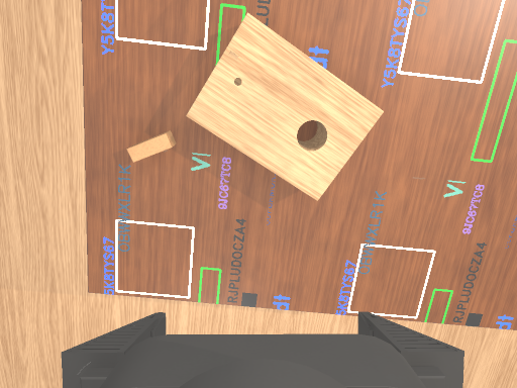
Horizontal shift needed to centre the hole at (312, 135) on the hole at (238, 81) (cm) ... 10
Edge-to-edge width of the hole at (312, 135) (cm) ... 4
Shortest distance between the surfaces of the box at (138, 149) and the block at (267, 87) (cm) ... 4
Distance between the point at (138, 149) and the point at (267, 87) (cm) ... 18
